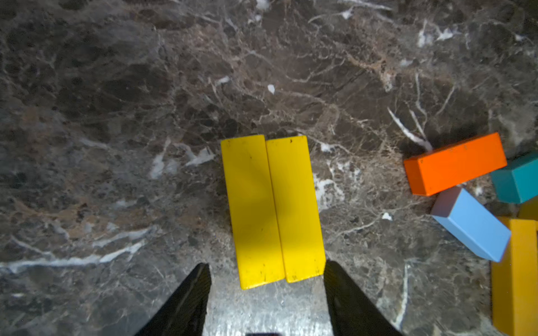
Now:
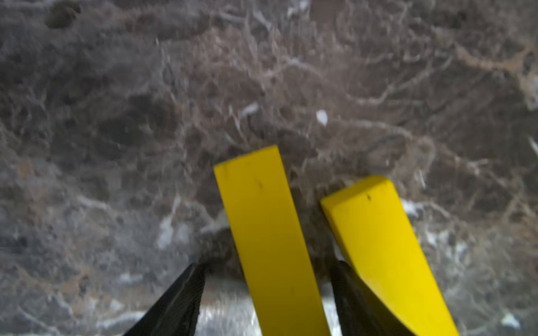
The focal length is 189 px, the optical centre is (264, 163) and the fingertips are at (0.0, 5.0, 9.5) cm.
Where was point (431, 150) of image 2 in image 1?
[336, 112]
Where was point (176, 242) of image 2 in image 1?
[166, 173]
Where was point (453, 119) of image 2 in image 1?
[347, 94]
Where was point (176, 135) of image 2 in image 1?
[168, 94]
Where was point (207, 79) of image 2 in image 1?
[192, 58]
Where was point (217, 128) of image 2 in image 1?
[199, 91]
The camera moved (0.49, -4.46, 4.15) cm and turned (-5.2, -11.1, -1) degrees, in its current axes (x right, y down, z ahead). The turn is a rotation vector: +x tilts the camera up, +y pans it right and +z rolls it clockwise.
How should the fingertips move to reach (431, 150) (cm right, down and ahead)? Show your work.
Same point in image 1: (336, 112)
Lens distortion: small, but non-square pixels can throw off triangulation
Estimated depth ≈ 9.4 cm
Right of the camera = (x − centre x) × depth ÷ focal length = (431 − 264) × 9.4 ÷ 189 = 8.3 cm
Down from the camera = (y − centre y) × depth ÷ focal length = (150 − 163) × 9.4 ÷ 189 = -0.6 cm
Offset = (right, down, depth) − fingertips = (8.3, -0.6, 9.4) − (0.0, 5.0, 9.5) = (8.3, -5.6, -0.1) cm
Between the fingers? no
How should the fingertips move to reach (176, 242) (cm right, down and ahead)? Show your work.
Same point in image 1: (166, 173)
Lens distortion: small
Corrected for the turn = (166, 173) rotated by (5.2, 11.1, 1) degrees = (209, 154)
Disparity in y = 154 − 242 = -88 px
Pixels from centre = 154 − 163 = -9 px
Depth = (focal length × move down − pixels from centre × move ahead) ÷ disparity = (189 × (-4.46) − (-9) × 4.15) ÷ (-88) = (-842.94 − (-37.35)) ÷ (-88) = -805.59 ÷ (-88) = 9.2 cm
Right of the camera ≈ -4.3 cm
Down from the camera ≈ 3.6 cm
Offset = (right, down, depth) − fingertips = (-4.3, 3.6, 9.2) − (0.0, 5.0, 9.5) = (-4.3, -1.4, -0.3) cm
Between the fingers? maybe
